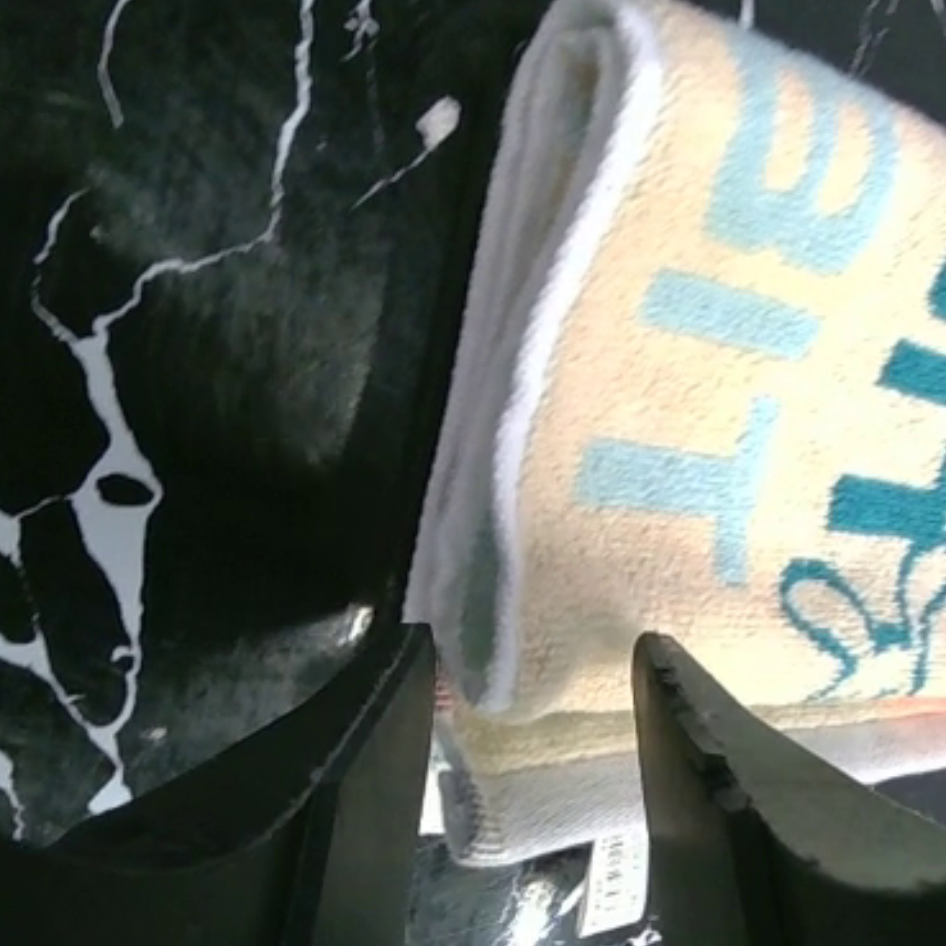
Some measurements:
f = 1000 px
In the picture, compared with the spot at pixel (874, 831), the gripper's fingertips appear higher.
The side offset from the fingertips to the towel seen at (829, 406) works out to 52 mm right.
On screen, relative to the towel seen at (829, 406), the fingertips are lower.
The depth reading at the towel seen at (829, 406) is 178 mm.
